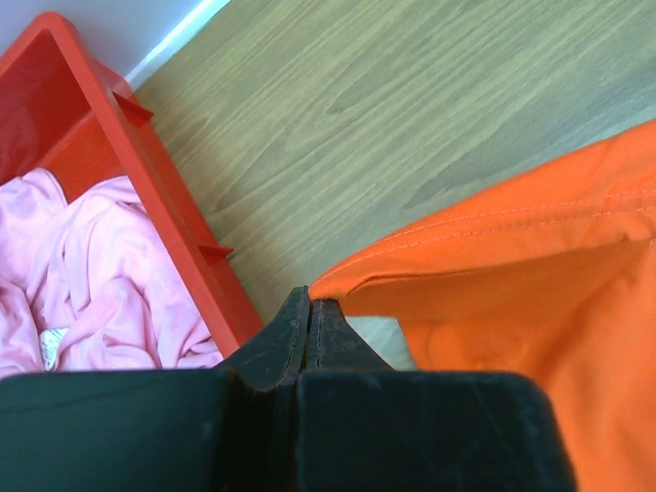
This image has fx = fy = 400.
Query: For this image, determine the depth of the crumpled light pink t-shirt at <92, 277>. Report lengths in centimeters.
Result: 33.1 cm
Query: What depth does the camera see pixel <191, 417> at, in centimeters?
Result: 3.1 cm
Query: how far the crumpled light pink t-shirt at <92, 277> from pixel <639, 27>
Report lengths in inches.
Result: 16.8 in
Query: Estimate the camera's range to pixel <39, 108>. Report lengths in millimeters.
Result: 345 mm
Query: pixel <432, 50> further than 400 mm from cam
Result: no
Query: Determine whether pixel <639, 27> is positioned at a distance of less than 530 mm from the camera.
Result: yes
